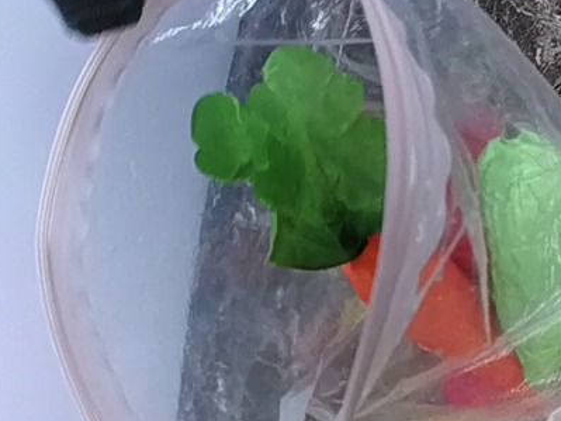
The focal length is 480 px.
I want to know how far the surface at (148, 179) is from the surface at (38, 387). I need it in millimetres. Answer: 310 millimeters
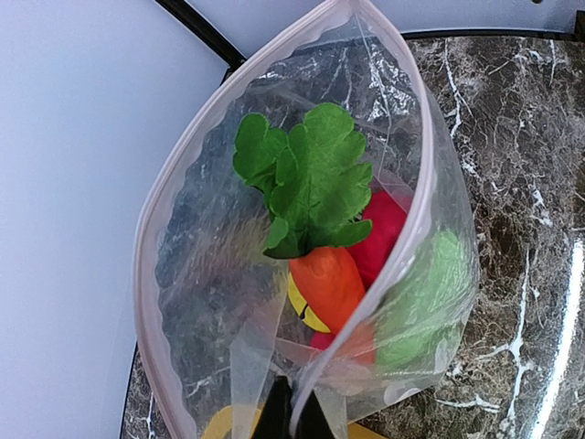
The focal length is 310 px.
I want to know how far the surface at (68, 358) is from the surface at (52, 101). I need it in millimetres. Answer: 465 millimeters
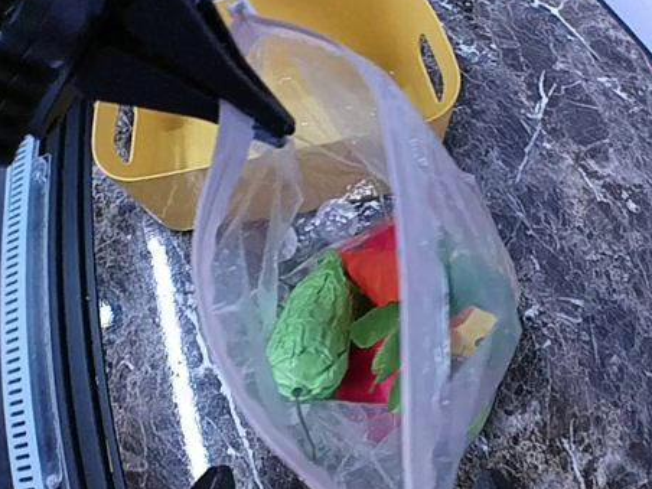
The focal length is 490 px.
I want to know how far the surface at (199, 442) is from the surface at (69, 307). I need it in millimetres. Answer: 190 millimeters
